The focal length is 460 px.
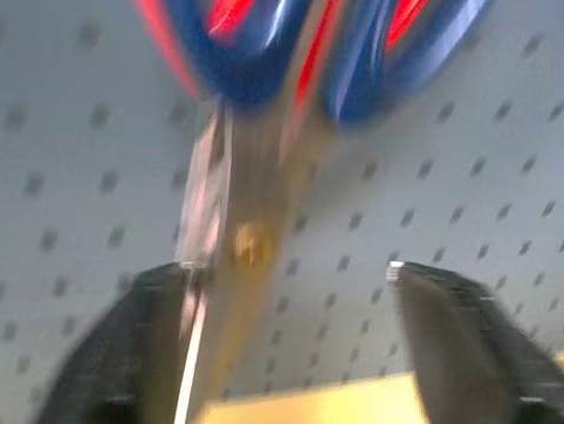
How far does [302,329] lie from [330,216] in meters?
0.074

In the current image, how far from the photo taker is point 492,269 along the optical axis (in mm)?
239

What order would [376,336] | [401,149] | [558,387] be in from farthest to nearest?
[376,336] > [401,149] > [558,387]

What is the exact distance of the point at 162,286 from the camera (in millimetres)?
86

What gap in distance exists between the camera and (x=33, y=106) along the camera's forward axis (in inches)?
5.35

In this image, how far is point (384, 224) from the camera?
0.201m

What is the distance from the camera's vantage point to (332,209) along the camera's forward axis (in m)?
0.189

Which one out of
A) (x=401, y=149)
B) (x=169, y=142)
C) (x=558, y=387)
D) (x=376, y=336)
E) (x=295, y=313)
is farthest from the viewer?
(x=376, y=336)

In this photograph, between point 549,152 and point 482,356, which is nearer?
point 482,356

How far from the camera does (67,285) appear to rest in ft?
0.594

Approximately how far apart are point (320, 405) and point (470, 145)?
0.168 metres

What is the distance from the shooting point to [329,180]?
0.179 m

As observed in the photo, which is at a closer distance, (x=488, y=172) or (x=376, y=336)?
(x=488, y=172)

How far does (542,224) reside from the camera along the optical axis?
0.226 metres

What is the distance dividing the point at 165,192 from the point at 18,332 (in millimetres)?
98

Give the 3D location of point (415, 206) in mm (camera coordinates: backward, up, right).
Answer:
(-199, 2, 56)

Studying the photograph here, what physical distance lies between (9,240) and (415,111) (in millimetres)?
154

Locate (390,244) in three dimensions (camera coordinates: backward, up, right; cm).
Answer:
(-21.0, -1.5, 4.8)

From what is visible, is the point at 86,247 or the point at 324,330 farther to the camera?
the point at 324,330

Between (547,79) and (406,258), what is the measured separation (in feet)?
0.297

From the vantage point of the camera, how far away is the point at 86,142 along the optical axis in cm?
14.6

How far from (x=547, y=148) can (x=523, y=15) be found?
62 mm

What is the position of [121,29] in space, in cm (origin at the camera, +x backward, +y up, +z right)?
(-12.8, 5.1, -4.5)
